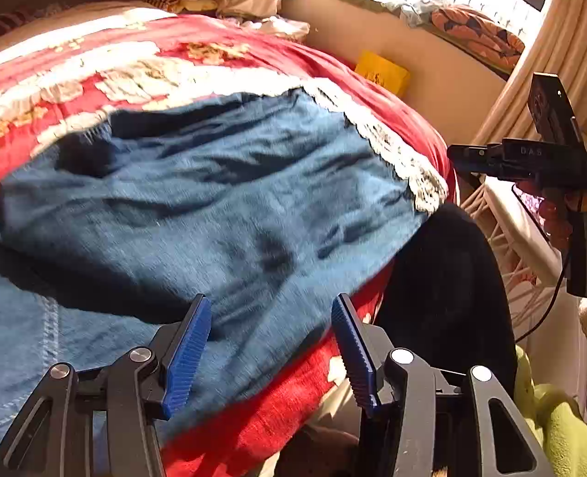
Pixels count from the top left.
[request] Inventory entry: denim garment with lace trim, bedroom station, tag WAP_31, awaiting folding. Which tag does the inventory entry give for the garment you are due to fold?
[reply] WAP_31
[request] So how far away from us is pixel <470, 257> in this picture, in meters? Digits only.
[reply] 0.226
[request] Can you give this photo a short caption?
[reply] Denim garment spread on a bed
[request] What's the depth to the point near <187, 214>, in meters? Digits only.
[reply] 0.145
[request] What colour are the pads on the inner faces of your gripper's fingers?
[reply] The pads are blue.
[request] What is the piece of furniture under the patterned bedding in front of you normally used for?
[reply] A bed is normally used for sleeping or resting.
